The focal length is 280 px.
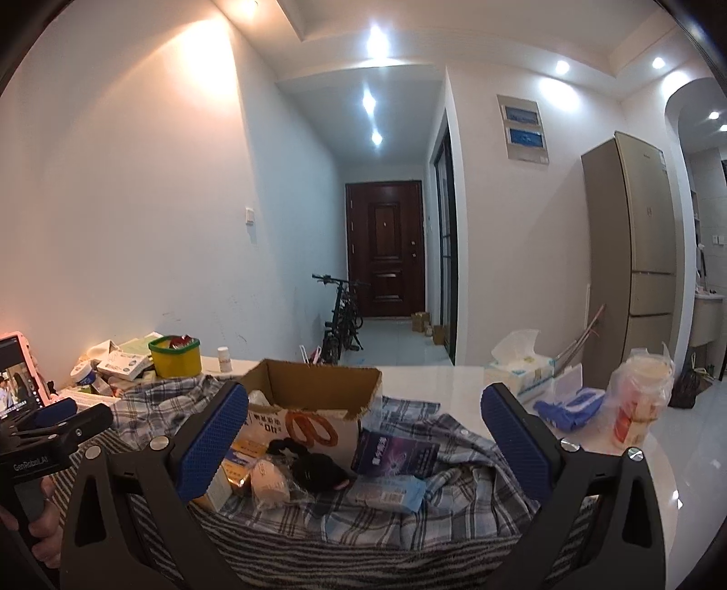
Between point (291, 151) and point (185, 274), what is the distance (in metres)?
1.55

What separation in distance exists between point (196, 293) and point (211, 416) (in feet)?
3.85

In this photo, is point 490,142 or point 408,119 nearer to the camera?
point 490,142

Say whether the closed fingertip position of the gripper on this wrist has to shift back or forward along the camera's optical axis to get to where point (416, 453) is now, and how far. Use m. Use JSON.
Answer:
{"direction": "forward", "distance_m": 0.148}

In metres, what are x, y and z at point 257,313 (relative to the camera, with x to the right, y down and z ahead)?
(-0.628, 0.064, 1.594)

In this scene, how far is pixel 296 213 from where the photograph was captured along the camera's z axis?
86.84 inches

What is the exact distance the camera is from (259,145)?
148.2 centimetres

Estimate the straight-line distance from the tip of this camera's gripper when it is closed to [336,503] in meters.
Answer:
0.22

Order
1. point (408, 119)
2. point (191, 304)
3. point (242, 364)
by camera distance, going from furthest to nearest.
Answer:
1. point (408, 119)
2. point (191, 304)
3. point (242, 364)

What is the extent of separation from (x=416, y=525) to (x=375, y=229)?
423.3 cm

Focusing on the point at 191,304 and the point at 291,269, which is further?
the point at 291,269

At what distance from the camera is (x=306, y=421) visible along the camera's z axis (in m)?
0.29

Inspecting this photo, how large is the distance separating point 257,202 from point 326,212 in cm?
165.9

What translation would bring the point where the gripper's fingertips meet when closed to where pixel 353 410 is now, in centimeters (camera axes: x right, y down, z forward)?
(-1.5, 13.4, 29.1)

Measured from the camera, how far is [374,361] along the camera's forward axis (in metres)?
2.66

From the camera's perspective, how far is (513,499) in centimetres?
20.3

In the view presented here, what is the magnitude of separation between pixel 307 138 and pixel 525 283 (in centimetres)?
230.1

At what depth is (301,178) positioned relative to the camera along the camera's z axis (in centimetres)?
226.2

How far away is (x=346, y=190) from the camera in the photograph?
417.9 centimetres

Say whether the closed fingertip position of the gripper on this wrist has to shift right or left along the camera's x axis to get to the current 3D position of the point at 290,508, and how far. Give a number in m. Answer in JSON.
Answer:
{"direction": "left", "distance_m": 0.081}

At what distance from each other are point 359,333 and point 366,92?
2.81 metres

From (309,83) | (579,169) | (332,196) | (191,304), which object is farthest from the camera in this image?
(332,196)

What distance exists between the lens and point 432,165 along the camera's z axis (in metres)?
3.13

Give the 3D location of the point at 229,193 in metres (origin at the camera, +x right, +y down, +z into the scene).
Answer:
(-0.685, -0.570, 1.249)

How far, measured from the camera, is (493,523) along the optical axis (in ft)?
0.62

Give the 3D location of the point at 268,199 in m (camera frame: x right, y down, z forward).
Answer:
(-0.619, -0.690, 1.689)

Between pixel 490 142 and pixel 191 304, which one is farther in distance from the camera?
pixel 490 142
